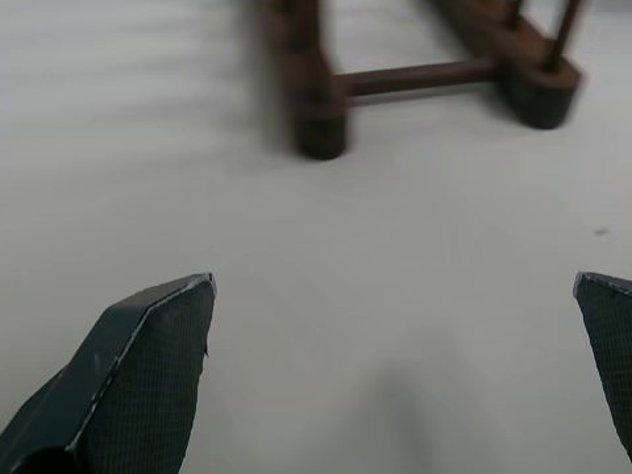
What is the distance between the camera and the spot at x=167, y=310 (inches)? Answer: 3.2 in
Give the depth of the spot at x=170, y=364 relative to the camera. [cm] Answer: 8.1 cm
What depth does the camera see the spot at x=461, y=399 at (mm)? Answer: 123 mm
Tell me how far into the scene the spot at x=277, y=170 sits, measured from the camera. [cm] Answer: 18.9 cm
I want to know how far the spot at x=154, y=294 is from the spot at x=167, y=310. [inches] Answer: 0.2 in
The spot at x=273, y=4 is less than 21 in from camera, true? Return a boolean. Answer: true
